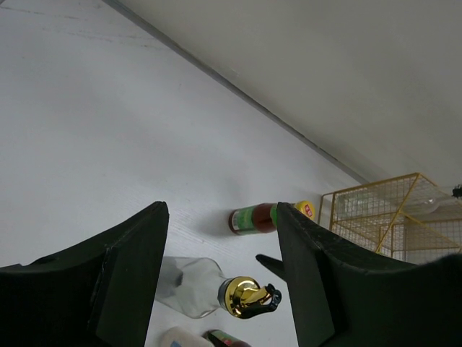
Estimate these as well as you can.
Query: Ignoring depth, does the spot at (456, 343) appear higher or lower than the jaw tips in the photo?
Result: The spot at (456, 343) is lower in the photo.
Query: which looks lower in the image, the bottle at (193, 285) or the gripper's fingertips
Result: The bottle at (193, 285) is lower in the image.
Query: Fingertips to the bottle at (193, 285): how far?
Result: Estimated at 7 in.
